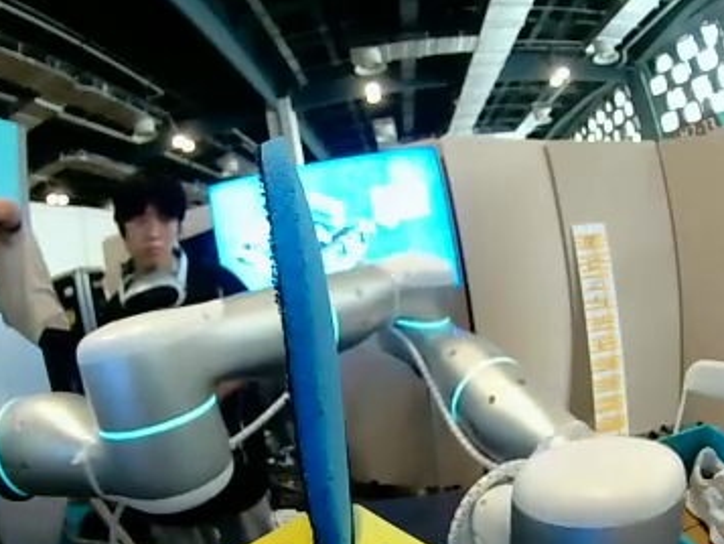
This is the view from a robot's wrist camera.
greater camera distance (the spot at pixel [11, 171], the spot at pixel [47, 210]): the spot at pixel [47, 210]
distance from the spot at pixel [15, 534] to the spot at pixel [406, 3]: 5.15 m
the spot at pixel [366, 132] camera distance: 6.90 m
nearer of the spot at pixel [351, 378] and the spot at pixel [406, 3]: the spot at pixel [351, 378]
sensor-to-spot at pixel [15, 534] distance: 0.31 m
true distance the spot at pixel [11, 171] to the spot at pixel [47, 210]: 0.84 m
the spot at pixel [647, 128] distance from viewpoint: 4.85 m
